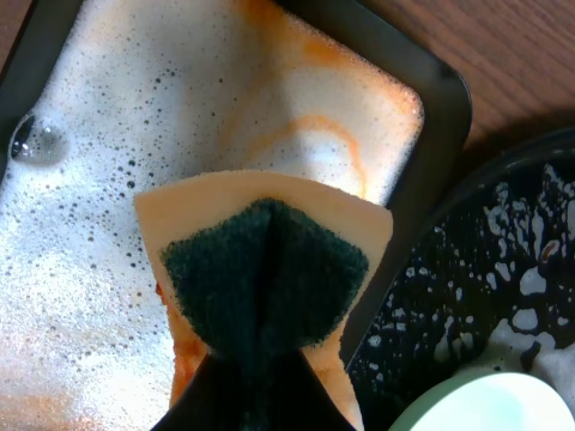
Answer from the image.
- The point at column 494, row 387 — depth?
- That's 269 mm.
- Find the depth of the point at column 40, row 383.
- Looks like 179 mm.
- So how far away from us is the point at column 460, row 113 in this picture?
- Approximately 239 mm.
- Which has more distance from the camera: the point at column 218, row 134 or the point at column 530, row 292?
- It's the point at column 530, row 292.
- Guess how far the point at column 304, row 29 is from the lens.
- Approximately 192 mm.
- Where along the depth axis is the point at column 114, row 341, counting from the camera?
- 187 mm from the camera.
